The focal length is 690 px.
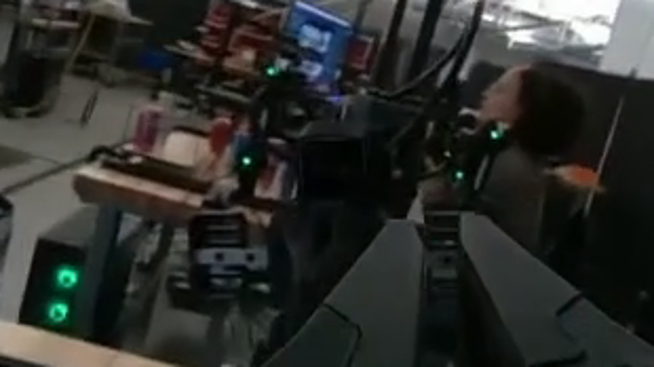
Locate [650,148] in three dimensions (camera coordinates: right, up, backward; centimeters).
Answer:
(181.4, 19.4, -372.6)

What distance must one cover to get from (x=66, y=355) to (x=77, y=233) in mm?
1510

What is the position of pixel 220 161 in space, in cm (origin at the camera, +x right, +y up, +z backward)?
(-33.1, 7.2, -216.5)

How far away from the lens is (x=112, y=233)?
193.9 cm

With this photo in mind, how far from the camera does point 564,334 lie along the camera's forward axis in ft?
0.223

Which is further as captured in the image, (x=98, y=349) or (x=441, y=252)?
(x=98, y=349)

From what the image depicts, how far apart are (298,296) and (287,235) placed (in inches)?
1.81

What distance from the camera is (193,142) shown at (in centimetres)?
230.3

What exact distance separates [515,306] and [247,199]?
1808 millimetres

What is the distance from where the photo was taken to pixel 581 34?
187.81 inches

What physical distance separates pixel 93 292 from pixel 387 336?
210.4 centimetres

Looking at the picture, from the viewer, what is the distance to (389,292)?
0.079 metres

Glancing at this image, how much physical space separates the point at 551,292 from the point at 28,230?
3489mm

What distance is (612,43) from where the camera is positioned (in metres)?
4.636

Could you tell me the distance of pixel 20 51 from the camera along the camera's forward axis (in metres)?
4.963

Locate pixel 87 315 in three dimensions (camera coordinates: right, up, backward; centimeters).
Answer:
(-70.4, -38.6, -208.3)

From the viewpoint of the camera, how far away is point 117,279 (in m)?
2.244

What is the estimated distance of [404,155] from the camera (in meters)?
0.477
